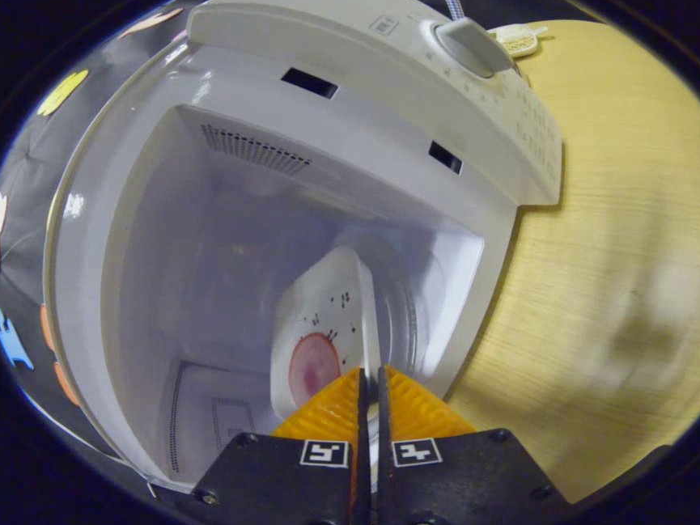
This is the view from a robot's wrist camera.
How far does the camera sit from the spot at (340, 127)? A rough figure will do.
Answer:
4in.
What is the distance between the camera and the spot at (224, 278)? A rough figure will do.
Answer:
13in.
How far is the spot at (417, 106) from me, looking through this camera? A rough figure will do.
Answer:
4in.
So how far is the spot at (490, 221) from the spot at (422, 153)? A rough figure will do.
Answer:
3in.
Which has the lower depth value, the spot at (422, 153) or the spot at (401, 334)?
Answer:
The spot at (422, 153).
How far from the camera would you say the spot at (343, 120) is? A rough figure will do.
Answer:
4in.
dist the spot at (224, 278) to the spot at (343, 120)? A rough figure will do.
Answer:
12in.
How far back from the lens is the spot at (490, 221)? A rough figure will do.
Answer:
6in.
